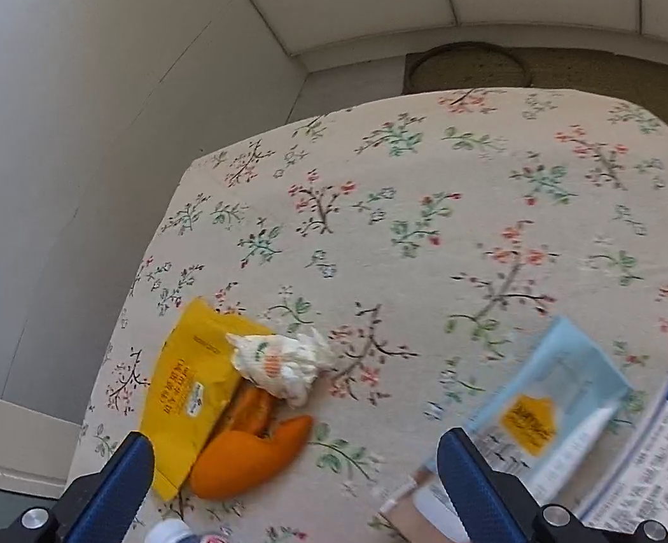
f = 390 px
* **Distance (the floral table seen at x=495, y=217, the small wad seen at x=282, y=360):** 0.147 metres
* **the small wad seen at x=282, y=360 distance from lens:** 0.200 metres
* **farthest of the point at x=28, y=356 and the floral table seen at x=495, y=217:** the point at x=28, y=356
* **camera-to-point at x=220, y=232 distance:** 0.307 metres
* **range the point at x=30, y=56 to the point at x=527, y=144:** 0.529 metres
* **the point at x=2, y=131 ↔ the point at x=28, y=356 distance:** 0.268 metres
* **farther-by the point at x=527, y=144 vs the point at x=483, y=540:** 0.163 metres
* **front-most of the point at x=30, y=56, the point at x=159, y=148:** the point at x=30, y=56
